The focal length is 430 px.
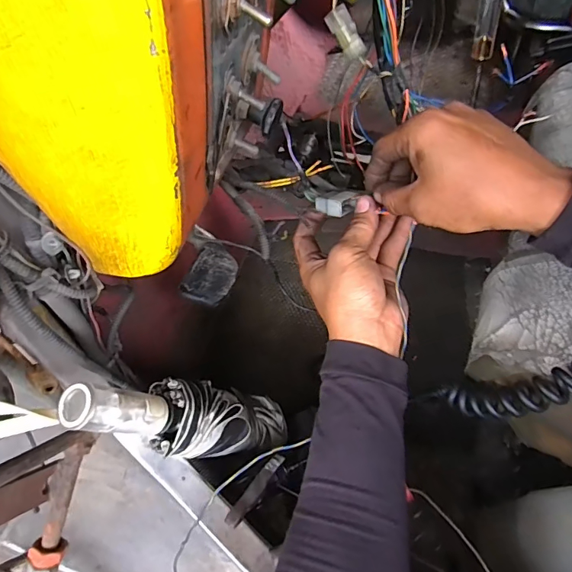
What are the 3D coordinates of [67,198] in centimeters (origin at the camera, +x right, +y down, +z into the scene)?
(-13.1, -5.2, 25.6)

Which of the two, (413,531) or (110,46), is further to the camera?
(413,531)

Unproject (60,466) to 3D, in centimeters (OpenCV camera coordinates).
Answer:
(-21.7, 17.4, 41.1)

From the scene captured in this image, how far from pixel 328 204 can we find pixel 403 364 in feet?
0.497

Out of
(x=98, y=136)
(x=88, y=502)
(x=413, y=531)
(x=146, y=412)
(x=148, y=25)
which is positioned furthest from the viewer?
(x=88, y=502)

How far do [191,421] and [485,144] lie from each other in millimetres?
305

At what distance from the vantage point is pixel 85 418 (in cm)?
28.0

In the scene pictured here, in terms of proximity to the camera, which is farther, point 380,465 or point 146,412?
point 146,412

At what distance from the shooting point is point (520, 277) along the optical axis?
356 mm

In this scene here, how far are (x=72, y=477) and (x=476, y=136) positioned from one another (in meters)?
0.456

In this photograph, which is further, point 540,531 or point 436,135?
point 540,531

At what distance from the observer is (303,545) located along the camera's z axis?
0.267m

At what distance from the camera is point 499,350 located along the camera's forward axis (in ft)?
1.078

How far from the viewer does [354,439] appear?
28.9cm

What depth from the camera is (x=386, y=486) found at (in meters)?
0.280

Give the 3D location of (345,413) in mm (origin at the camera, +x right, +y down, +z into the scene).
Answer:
(41, 89, 297)

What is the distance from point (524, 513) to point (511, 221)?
29.6cm

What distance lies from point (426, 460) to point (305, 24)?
1296mm

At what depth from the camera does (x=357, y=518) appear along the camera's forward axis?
0.269 meters

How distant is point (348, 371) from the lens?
307 millimetres

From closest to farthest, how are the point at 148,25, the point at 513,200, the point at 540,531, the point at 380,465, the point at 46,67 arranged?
1. the point at 148,25
2. the point at 46,67
3. the point at 513,200
4. the point at 380,465
5. the point at 540,531

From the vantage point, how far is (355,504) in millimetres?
272

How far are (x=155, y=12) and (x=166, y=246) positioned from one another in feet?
0.445
